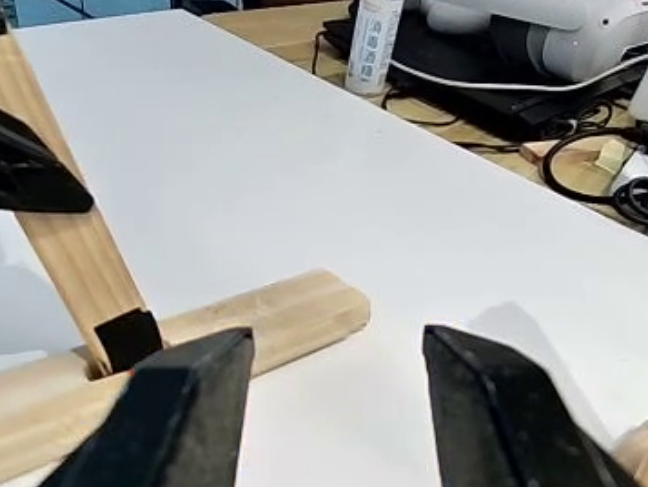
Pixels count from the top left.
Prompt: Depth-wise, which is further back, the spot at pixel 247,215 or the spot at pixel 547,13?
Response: spot at pixel 547,13

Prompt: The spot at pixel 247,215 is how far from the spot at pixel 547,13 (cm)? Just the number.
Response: 37.6

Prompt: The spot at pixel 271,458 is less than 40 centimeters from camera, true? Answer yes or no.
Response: Yes.

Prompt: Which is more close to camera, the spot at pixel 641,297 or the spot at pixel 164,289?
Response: spot at pixel 164,289

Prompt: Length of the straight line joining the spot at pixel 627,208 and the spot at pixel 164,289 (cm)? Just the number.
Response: 33.1

